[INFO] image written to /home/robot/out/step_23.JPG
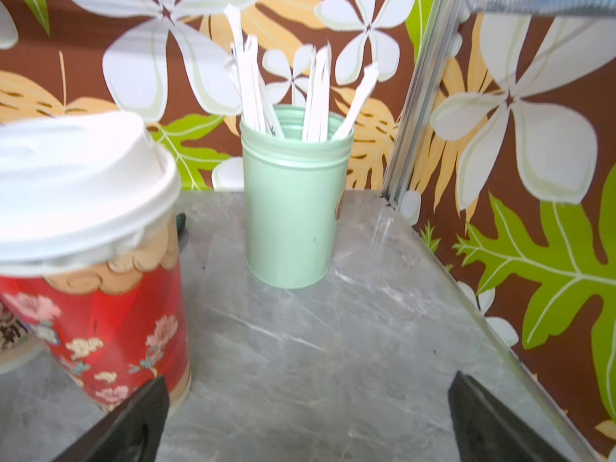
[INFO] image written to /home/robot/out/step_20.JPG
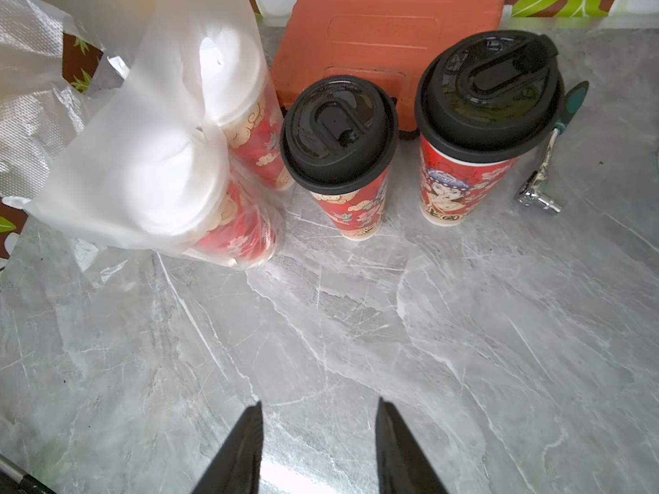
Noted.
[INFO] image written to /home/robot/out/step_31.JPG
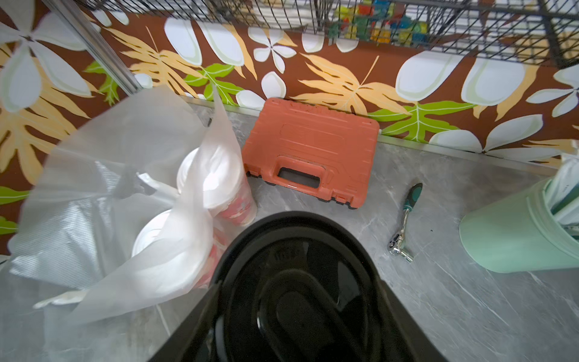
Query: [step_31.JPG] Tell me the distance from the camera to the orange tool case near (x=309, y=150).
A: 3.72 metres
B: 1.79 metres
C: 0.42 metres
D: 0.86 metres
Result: C
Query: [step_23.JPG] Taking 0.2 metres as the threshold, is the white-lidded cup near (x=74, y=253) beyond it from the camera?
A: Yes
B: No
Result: B
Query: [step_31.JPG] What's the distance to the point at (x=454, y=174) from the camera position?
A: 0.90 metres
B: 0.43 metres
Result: B
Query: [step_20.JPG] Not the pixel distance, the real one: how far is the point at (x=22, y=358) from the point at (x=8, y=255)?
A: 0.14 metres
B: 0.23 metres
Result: B
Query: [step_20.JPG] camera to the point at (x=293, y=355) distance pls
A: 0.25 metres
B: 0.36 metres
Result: B
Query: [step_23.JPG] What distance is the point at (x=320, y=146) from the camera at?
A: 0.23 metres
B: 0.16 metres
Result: A
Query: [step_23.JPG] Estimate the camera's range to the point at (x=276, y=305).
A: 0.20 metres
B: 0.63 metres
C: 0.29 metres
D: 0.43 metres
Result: C
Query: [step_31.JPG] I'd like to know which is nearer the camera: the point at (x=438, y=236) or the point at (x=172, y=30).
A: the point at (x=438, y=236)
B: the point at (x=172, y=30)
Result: A
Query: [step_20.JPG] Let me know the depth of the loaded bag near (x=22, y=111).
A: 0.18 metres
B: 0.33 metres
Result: A
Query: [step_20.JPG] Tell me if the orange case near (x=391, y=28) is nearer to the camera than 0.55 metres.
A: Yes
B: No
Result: A
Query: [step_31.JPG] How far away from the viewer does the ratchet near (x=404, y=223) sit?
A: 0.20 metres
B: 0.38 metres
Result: B
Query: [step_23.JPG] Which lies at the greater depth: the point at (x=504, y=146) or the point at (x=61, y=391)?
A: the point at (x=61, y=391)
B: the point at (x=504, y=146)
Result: B
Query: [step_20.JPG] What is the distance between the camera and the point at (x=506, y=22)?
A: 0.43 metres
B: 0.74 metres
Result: A
